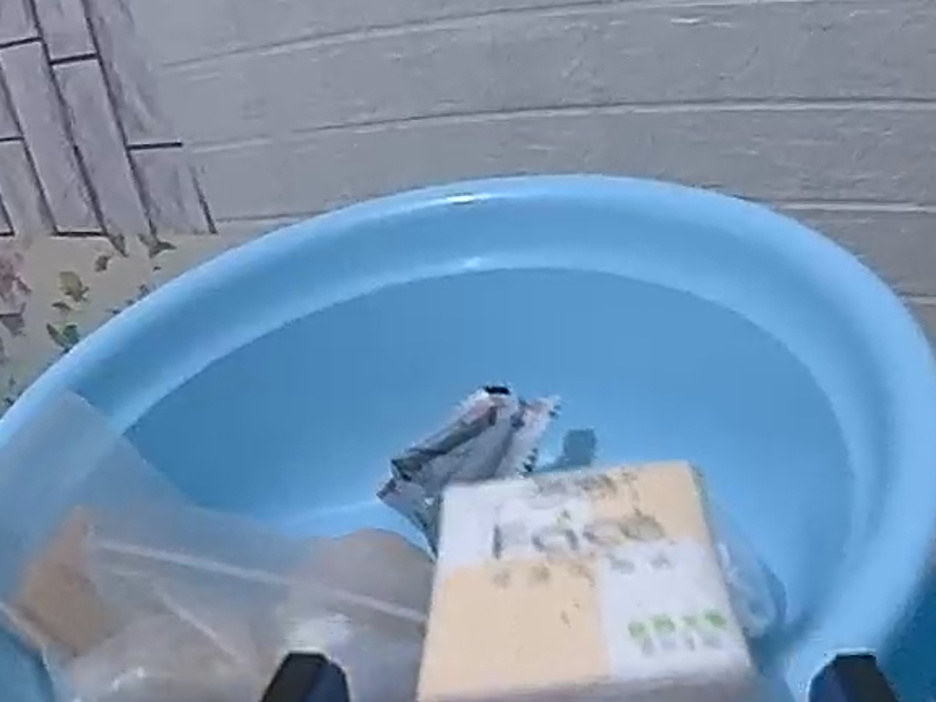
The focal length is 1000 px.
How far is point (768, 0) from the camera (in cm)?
59.6
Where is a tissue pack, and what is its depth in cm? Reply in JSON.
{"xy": [592, 615], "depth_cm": 14.4}
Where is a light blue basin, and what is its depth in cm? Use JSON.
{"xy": [852, 355], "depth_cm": 24.0}
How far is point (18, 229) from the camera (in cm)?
93.6
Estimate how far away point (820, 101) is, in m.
0.630
